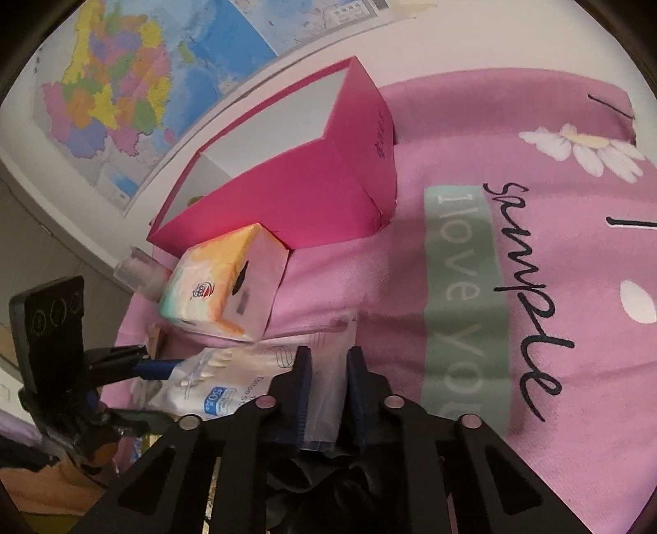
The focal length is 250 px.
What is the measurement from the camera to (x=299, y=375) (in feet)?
0.300

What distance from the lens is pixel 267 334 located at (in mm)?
193

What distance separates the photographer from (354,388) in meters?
0.087

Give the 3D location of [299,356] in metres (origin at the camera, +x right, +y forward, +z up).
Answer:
(-0.013, 0.105, -0.030)

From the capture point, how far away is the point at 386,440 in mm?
64

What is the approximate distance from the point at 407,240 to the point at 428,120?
0.164 meters

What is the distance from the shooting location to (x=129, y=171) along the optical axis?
0.436m

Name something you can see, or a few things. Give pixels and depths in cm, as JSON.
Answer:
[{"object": "tissue pack", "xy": [222, 296], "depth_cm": 16.5}, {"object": "magenta box", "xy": [304, 181], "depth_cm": 14.6}]

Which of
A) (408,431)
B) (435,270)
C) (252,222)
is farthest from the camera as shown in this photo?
(252,222)

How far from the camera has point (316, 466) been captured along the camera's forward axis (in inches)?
3.67

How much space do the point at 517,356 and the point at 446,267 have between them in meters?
0.069

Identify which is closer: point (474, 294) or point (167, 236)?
point (474, 294)

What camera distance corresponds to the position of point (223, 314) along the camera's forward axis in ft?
0.536

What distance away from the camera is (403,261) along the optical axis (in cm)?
16.2

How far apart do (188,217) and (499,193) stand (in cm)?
25.9

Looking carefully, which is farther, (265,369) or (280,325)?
(280,325)

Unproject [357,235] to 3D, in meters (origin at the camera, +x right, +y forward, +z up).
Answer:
(0.021, 0.192, 0.040)

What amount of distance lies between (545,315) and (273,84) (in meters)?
0.373
